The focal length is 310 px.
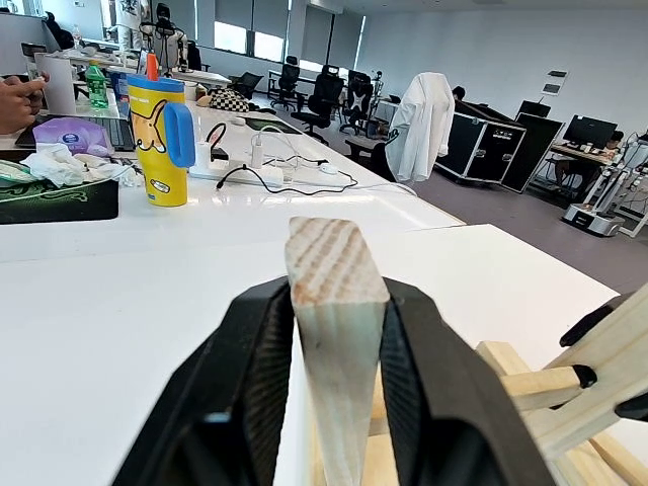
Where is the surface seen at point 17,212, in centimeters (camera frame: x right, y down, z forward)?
(-48.9, -8.3, 47.4)

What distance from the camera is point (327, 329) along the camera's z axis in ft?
0.255

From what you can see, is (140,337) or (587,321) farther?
(140,337)

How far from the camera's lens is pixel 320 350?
0.082 m

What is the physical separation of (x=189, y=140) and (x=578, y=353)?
1.833 feet

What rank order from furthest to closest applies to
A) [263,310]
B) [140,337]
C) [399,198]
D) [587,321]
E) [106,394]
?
[399,198]
[140,337]
[106,394]
[587,321]
[263,310]

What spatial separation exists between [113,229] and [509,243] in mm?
804

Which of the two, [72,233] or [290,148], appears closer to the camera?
[72,233]

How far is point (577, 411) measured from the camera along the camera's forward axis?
0.171m

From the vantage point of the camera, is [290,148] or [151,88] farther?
[290,148]

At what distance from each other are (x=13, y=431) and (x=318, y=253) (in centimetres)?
29.8

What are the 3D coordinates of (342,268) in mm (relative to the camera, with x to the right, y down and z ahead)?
(3, 1, 83)

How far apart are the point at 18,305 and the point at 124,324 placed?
114 millimetres

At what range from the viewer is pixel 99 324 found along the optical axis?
32.3 cm

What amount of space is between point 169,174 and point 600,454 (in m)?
0.696

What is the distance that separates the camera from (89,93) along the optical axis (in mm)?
1187

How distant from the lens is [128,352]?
0.300 meters

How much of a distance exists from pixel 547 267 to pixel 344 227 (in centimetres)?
70.7

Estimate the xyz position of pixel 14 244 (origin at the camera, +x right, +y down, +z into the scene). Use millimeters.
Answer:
(-425, -28, 408)

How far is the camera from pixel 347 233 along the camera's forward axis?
9.6 cm

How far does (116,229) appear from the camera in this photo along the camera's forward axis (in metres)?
0.488

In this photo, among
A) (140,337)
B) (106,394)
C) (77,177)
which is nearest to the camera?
(106,394)

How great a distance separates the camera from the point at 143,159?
536 mm
